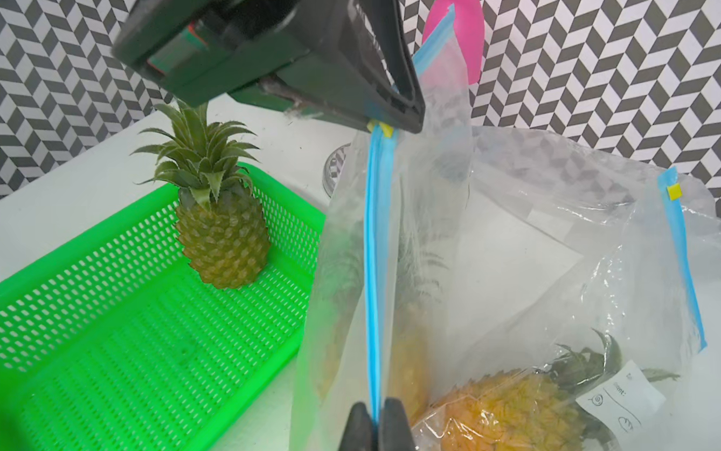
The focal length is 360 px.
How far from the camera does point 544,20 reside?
0.487 metres

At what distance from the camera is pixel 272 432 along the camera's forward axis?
357 millimetres

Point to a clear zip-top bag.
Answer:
[344, 281]

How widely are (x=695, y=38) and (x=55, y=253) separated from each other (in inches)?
29.15

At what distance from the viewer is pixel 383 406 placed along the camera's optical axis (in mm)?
82

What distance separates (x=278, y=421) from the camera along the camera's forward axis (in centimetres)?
36.4

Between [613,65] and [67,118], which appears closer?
[613,65]

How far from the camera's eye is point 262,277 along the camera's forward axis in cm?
46.5

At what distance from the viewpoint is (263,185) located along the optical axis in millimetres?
427

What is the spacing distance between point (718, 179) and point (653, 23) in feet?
0.729

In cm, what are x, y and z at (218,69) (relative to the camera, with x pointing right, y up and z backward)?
(-4.2, 4.3, -10.4)

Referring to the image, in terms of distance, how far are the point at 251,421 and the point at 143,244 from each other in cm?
22.9

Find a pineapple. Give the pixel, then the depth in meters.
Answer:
[511,438], 0.280 meters

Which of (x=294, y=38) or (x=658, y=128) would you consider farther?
(x=658, y=128)

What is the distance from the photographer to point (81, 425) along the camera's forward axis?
0.352 meters

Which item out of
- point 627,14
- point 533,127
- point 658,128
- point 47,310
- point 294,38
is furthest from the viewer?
point 533,127

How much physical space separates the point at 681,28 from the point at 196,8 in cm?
55.5

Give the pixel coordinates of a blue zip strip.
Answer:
(373,271)

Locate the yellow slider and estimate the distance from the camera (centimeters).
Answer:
(380, 128), 14.6 centimeters

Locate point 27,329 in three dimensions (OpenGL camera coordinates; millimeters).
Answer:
(-340, -99, -358)

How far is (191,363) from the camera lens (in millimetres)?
393
